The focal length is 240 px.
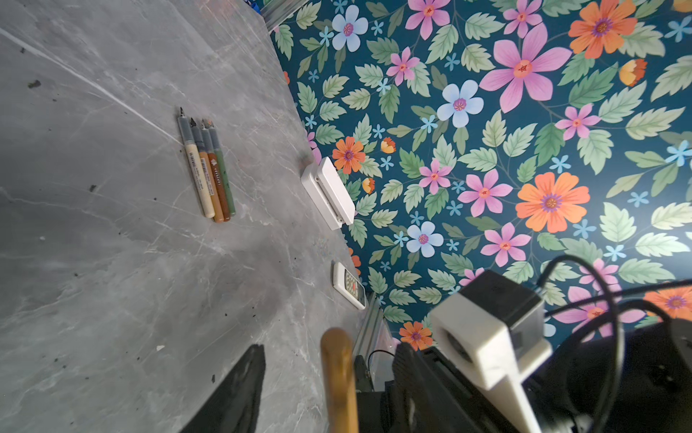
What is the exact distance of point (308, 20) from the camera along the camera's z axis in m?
0.591

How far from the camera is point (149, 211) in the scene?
22.6cm

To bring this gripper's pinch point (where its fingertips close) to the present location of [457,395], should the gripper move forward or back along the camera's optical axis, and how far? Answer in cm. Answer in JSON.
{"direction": "back", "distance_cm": 2.7}

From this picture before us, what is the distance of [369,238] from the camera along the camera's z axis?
668mm

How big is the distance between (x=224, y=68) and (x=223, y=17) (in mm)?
117

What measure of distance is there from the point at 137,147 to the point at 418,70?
54.3 centimetres

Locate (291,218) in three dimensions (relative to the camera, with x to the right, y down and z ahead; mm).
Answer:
(-73, -1, 430)

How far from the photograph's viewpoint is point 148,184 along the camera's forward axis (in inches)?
9.09

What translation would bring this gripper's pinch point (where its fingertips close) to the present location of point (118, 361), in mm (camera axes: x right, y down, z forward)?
(-156, 46, 82)

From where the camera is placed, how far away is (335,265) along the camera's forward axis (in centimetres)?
51.4

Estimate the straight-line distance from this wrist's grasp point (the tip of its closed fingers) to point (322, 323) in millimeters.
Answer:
347

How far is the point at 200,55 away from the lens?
0.346 metres

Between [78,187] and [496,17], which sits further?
[496,17]

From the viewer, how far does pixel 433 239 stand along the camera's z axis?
0.609 metres

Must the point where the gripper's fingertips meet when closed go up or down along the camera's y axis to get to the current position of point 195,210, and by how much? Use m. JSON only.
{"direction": "up", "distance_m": 0.060}

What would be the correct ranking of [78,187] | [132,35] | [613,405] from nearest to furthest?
[613,405]
[78,187]
[132,35]

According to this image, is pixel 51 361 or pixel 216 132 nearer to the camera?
pixel 51 361

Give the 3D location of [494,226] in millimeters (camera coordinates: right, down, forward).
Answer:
(373, 14, 552)

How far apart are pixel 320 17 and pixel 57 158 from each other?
601mm

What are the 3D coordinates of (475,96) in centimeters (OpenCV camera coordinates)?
(30.4, -24.2, 51.0)

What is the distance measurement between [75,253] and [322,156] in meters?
0.543

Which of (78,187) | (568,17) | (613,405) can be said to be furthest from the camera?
(568,17)

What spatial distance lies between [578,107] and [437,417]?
2.069 feet

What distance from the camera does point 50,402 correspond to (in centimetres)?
14.4

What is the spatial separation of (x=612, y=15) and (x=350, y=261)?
637mm

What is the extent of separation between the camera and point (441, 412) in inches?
2.86

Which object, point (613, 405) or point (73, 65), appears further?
point (73, 65)
